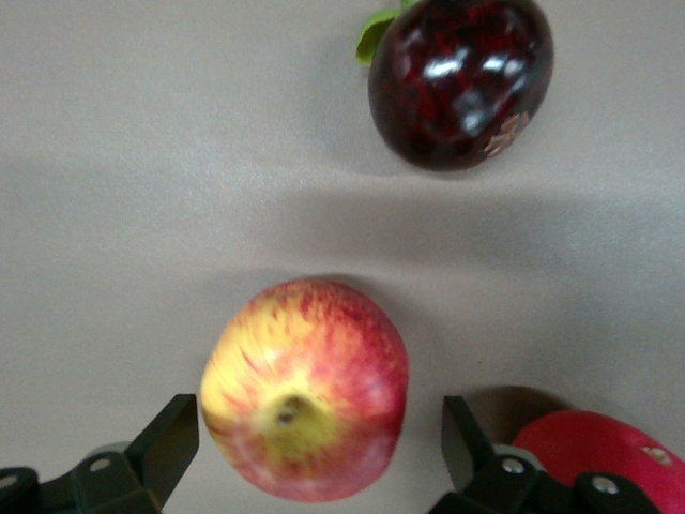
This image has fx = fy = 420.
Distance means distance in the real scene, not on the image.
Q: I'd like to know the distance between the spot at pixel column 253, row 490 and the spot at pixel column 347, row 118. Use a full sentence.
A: In the real scene, the spot at pixel column 253, row 490 and the spot at pixel column 347, row 118 are separated by 182 millimeters, point to point.
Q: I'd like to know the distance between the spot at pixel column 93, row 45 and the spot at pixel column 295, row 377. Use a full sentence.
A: In the real scene, the spot at pixel column 93, row 45 and the spot at pixel column 295, row 377 are separated by 167 millimeters, point to point.
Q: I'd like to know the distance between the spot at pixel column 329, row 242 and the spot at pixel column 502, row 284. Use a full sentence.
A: In the real scene, the spot at pixel column 329, row 242 and the spot at pixel column 502, row 284 are separated by 79 millimeters, point to point.
